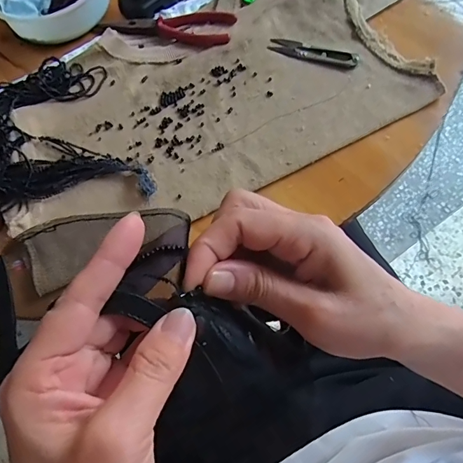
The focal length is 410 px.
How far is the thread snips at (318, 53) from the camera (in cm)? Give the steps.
Endpoints: (271, 45), (358, 63)
Real size ≈ 10.2 cm
Size in pixels = sqrt((358 - 271)^2 + (63 - 45)^2) = 89 px
Distance = focal length * real size / size in pixels = 410 * 10.2 / 89 = 47.0 cm
